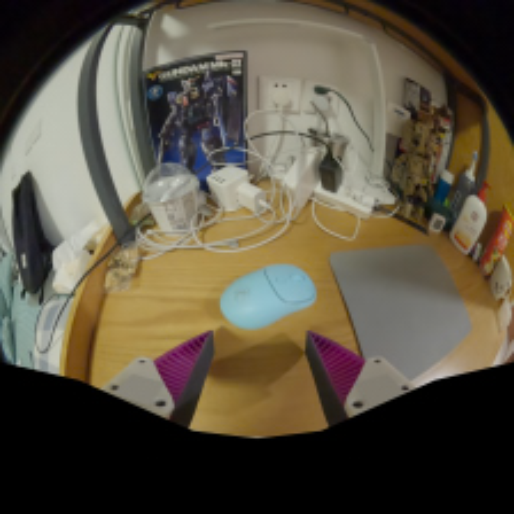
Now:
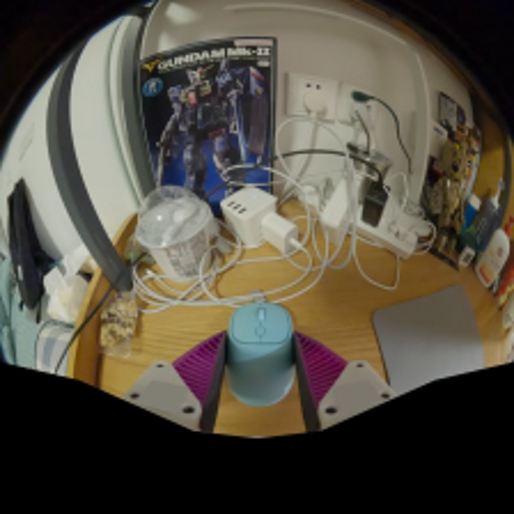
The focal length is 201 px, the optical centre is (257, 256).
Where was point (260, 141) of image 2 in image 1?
[236, 130]
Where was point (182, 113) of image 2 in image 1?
[177, 112]
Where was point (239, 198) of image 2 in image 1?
[221, 173]
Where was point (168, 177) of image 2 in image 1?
[166, 161]
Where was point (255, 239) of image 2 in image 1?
[233, 204]
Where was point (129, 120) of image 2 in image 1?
[135, 117]
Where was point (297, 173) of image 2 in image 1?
[270, 158]
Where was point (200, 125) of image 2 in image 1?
[191, 120]
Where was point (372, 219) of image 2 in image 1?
[330, 185]
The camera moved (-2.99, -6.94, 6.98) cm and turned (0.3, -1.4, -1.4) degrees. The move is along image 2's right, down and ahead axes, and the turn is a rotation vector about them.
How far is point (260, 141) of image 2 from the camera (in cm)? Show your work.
Same point in image 1: (236, 130)
Lens distortion: too large to triangulate
Depth ≈ 24.6 cm
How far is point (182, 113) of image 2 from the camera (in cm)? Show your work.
Same point in image 1: (177, 112)
Lens distortion: too large to triangulate
Depth ≈ 20.3 cm
